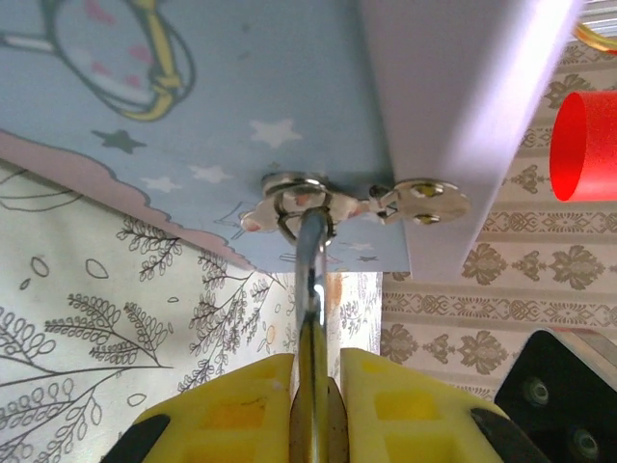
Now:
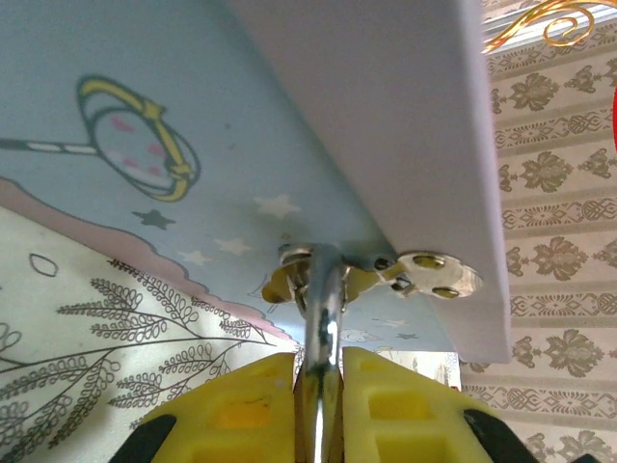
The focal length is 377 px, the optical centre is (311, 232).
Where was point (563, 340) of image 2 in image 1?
[475, 340]
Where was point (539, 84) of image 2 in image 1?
hidden
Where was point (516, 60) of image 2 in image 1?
hidden
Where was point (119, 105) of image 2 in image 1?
out of view
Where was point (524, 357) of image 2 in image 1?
[440, 353]
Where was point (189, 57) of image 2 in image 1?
out of view
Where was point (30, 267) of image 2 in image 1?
out of view
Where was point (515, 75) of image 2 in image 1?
hidden
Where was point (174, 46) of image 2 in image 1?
out of view
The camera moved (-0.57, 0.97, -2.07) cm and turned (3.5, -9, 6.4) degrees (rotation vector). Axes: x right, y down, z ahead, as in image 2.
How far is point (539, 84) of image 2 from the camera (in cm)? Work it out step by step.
Match in image 1: hidden, so can't triangulate
Estimated depth: about 62.9 cm
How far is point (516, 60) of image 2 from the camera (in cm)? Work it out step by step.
Match in image 1: hidden, so can't triangulate
Estimated depth: about 65.2 cm
